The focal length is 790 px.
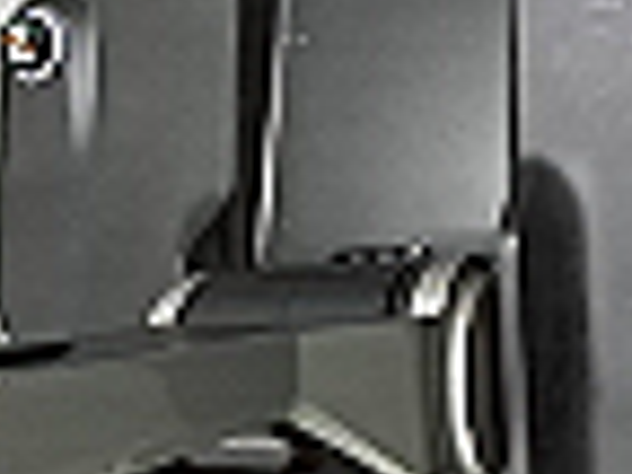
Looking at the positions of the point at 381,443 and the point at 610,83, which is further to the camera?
the point at 610,83

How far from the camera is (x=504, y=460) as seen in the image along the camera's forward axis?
0.362 m

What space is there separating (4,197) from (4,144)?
4.0cm

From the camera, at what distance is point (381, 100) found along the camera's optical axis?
518mm

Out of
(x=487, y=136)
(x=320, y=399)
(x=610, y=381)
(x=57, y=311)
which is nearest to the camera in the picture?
(x=320, y=399)

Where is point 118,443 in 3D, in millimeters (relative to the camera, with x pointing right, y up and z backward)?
(-50, -54, -212)

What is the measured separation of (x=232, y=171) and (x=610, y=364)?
10.91 inches

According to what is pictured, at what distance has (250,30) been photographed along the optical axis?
0.558 meters

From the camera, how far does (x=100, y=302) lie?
0.579m

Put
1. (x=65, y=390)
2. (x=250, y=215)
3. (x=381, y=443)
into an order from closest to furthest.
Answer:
1. (x=65, y=390)
2. (x=381, y=443)
3. (x=250, y=215)

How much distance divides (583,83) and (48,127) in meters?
0.399

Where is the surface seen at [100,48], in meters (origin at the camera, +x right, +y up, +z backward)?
(-0.151, 0.135, -0.613)

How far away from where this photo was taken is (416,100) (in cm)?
50.1

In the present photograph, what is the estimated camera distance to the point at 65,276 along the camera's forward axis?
1.978ft

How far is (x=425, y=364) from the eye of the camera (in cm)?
32.9

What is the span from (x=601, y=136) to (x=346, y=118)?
0.187 m

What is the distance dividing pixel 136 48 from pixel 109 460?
434mm

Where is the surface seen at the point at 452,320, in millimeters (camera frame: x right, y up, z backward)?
(60, -37, -342)

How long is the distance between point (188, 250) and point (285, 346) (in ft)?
0.901

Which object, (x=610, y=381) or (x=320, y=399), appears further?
(x=610, y=381)

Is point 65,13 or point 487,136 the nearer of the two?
point 487,136

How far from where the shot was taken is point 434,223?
0.471 m

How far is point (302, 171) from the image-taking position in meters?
0.542
